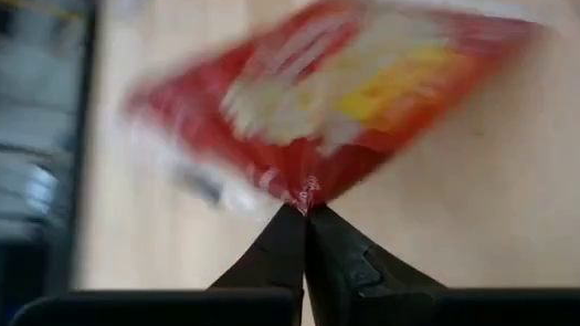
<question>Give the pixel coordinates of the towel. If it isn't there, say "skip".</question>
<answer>skip</answer>
